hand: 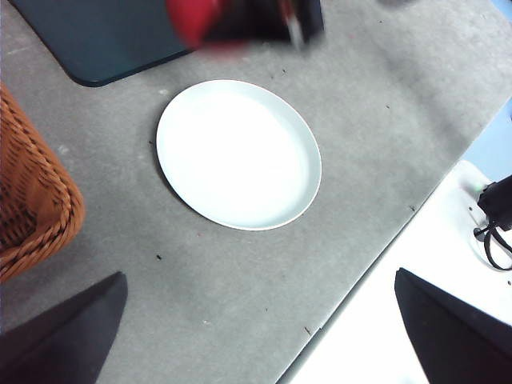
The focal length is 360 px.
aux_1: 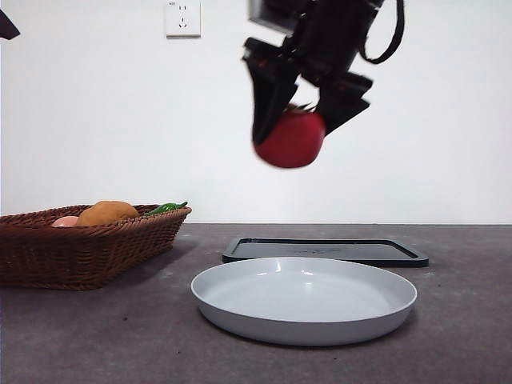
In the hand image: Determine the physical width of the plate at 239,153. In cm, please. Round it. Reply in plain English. The plate at 239,153 measures 19cm across.
